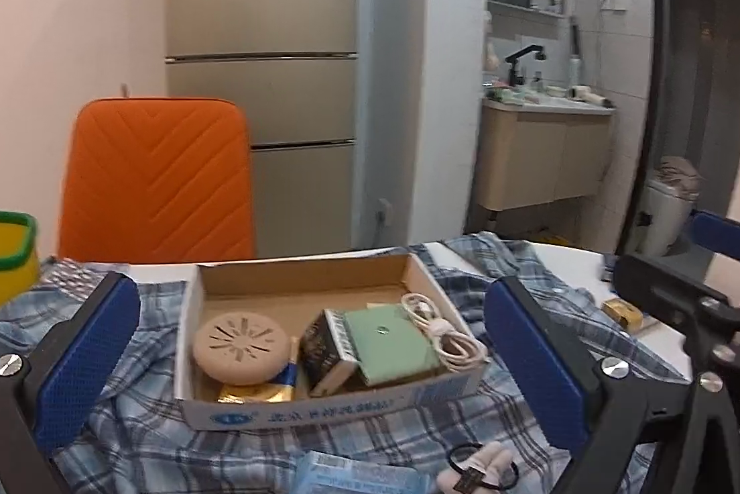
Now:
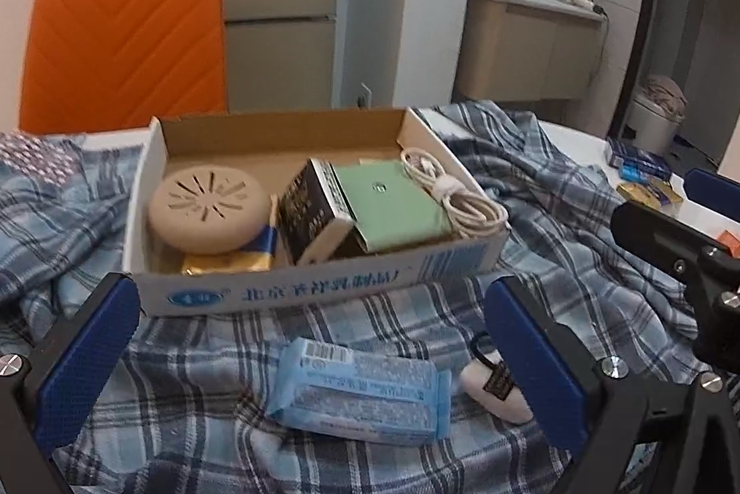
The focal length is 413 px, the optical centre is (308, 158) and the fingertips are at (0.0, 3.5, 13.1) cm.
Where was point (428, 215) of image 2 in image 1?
[421, 354]
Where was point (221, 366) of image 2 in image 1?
[252, 470]
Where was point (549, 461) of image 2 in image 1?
out of view
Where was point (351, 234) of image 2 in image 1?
[356, 372]
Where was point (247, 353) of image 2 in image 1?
[272, 460]
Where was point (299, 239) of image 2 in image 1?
[315, 374]
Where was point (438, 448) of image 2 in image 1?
out of view
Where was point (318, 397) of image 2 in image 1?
[324, 493]
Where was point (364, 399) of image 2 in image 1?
out of view
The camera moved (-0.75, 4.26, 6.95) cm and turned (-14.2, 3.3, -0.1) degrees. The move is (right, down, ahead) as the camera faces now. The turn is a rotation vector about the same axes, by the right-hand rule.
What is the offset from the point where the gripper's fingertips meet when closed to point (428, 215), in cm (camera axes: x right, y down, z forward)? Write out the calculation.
Same point in image 1: (421, 354)
Lens distortion: too large to triangulate
Estimated depth ≈ 26.9 cm
Right of the camera ≈ 8.1 cm
Down from the camera ≈ 3.8 cm
From the fingertips = (right, down, depth) - fingertips = (8.1, 3.8, 26.9) - (0.0, 3.5, 13.1) = (8.1, 0.3, 13.8) cm
Between the fingers? no
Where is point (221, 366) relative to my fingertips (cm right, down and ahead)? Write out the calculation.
Same point in image 1: (252, 470)
Lens distortion: too large to triangulate
Estimated depth ≈ 17.5 cm
Right of the camera ≈ -4.1 cm
Down from the camera ≈ 9.9 cm
From the fingertips = (right, down, depth) - fingertips = (-4.1, 9.9, 17.5) - (0.0, 3.5, 13.1) = (-4.1, 6.4, 4.4) cm
Between the fingers? no
